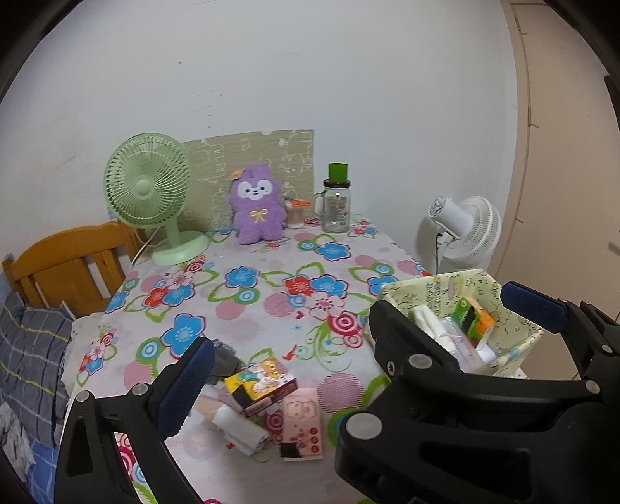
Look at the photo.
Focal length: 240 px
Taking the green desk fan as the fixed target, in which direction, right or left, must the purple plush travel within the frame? Left.
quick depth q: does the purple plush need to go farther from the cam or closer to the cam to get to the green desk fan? Closer.
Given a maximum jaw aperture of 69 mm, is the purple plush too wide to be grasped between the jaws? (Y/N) Y.
